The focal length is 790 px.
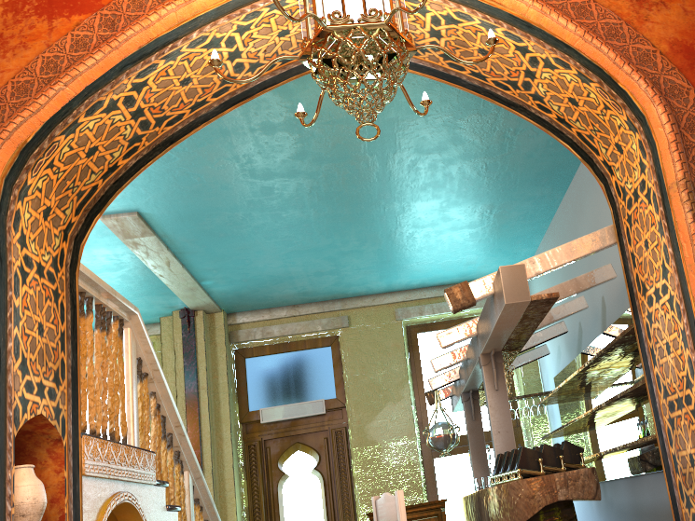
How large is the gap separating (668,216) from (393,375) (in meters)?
7.87

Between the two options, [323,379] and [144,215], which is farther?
[323,379]

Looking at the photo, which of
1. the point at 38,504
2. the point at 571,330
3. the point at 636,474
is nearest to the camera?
the point at 38,504

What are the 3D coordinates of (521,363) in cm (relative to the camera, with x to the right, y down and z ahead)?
(225, 134, 1006)

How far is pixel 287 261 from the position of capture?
10328mm

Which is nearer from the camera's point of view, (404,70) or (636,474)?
(404,70)

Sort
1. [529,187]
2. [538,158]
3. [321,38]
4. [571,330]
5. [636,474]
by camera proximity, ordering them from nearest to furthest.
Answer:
[321,38], [636,474], [538,158], [529,187], [571,330]

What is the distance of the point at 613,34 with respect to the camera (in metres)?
4.62

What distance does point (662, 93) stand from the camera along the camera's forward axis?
14.7ft

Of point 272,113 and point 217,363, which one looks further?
point 217,363

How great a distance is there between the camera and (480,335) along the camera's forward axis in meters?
6.46

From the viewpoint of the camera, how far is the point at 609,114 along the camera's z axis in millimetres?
4898

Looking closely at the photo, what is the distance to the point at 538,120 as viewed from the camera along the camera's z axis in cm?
564

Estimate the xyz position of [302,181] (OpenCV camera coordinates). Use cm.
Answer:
(-42, -77, 806)

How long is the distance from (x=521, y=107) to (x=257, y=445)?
302 inches

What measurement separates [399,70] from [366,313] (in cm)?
882

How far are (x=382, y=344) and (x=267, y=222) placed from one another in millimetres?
3741

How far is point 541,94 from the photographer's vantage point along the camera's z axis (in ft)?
17.5

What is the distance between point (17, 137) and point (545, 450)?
372 cm

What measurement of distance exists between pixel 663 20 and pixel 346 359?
817 centimetres

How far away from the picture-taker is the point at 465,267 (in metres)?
11.5

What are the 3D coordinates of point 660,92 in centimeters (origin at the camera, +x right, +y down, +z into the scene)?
(182, -101, 448)

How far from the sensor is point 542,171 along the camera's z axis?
8.38 metres
